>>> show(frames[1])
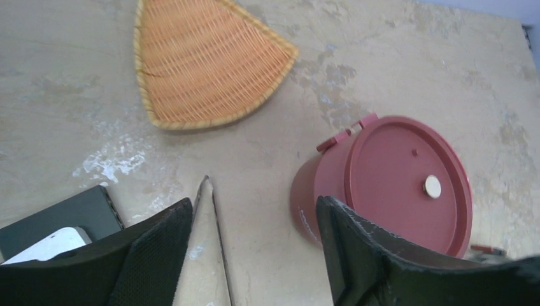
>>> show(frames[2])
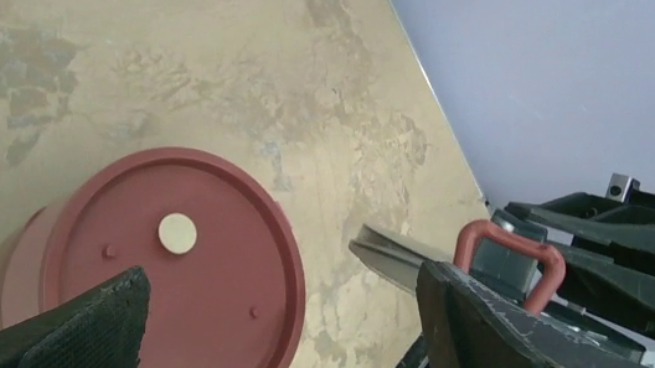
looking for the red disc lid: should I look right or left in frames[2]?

left

